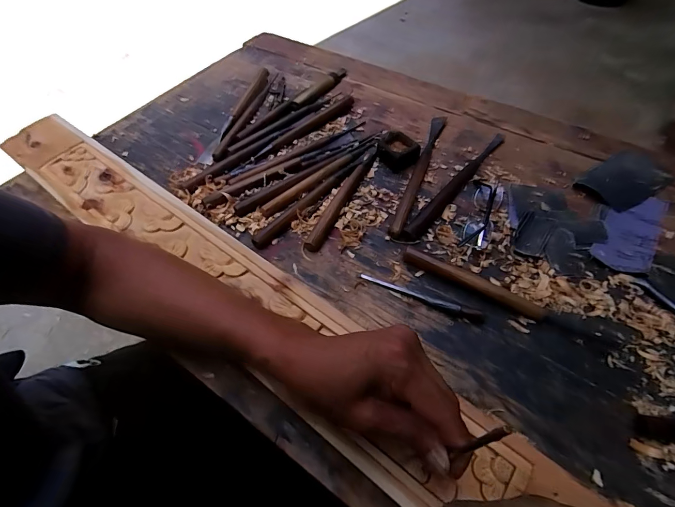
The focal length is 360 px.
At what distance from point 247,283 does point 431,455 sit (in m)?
0.240

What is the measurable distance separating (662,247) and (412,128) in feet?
1.201

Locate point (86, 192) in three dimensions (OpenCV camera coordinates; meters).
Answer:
(-0.341, -0.083, 0.491)

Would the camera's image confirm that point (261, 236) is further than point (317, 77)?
No

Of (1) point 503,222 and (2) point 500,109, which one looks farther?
(2) point 500,109

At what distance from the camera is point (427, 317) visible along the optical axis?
0.390 meters

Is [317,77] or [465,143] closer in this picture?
[465,143]

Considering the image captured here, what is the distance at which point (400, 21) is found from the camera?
1.937 metres

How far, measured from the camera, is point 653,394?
0.334 m

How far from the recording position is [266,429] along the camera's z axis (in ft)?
1.076

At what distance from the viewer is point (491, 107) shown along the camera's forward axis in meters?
0.610

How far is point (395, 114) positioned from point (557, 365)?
17.29 inches

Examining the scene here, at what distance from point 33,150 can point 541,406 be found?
743 millimetres

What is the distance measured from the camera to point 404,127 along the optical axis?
59.1 centimetres

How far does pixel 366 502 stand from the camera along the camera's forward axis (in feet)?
0.963

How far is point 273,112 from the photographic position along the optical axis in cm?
61.3

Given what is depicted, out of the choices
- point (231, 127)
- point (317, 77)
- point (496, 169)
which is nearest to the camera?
point (496, 169)

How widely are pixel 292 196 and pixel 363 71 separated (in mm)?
360

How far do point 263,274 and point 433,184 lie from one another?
0.888 ft

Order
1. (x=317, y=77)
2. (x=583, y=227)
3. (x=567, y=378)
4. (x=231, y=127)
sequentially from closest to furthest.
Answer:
(x=567, y=378) < (x=583, y=227) < (x=231, y=127) < (x=317, y=77)

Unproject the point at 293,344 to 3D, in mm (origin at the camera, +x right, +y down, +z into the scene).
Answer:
(-34, 71, 282)

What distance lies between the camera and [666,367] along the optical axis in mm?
348

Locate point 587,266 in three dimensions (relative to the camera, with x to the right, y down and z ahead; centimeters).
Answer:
(28.7, 1.5, 41.6)
